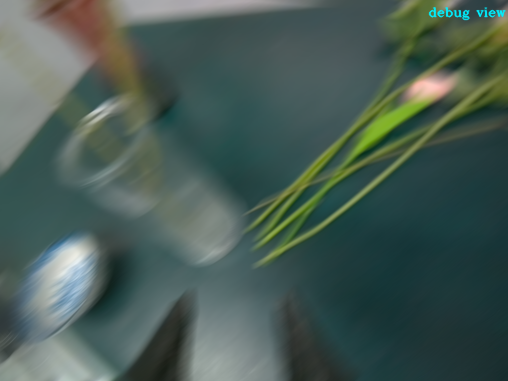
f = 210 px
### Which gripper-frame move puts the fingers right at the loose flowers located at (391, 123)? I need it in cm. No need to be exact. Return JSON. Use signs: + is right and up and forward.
{"right_cm": 22, "up_cm": 3, "forward_cm": 24}

